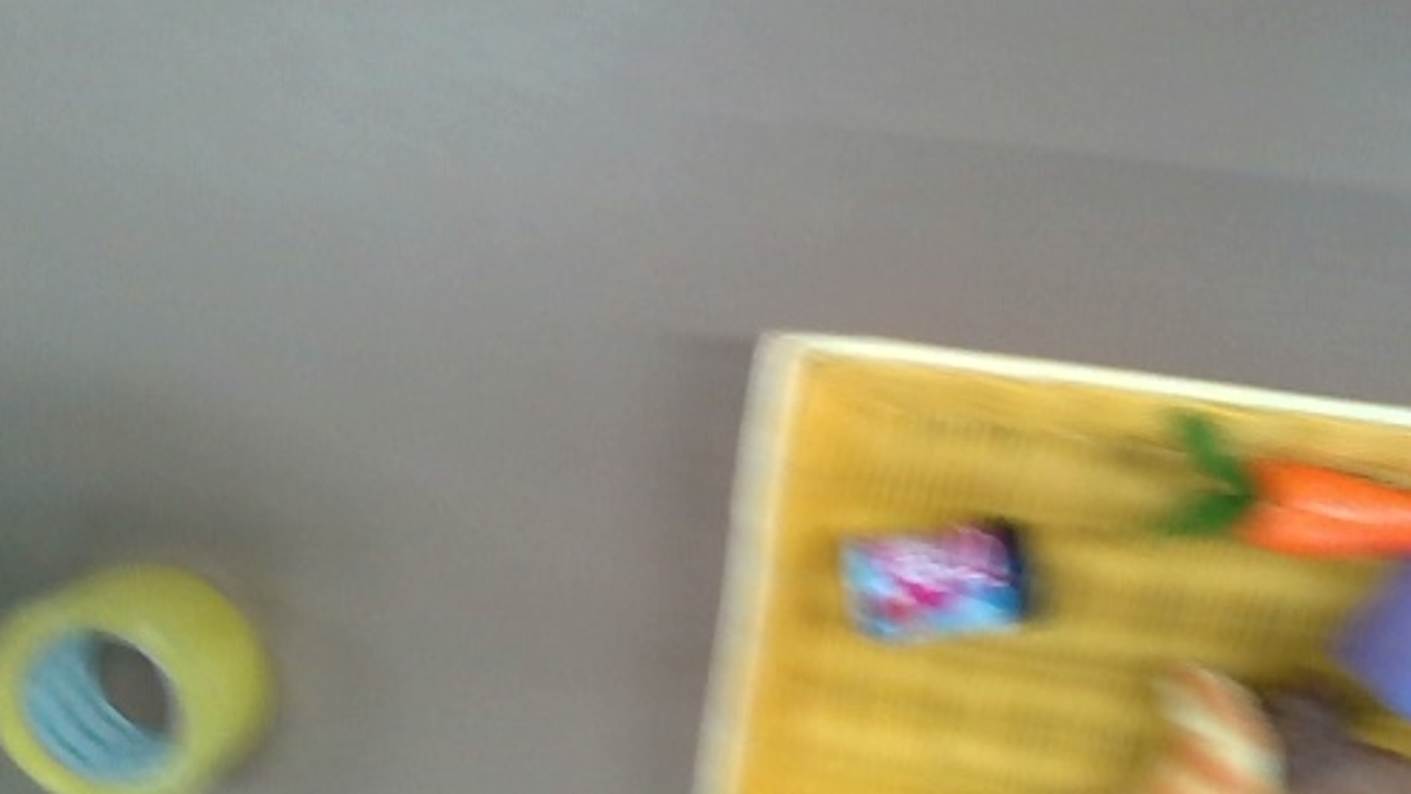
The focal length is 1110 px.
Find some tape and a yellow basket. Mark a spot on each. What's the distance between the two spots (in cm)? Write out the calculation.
Tape: pixel (109, 764), depth ≈ 55.3 cm
Yellow basket: pixel (874, 778), depth ≈ 54.7 cm
Offset in the image plane ≈ 38.7 cm
Depth offset = 55.3 - 54.7 = 0.6 cm
Straight-line distance = √(offset in the image plane² + depth offset²) = √(38.7² + 0.6²) = 38.7 cm
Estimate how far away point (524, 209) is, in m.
0.504
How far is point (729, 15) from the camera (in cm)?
47.9
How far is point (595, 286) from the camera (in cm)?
50.8
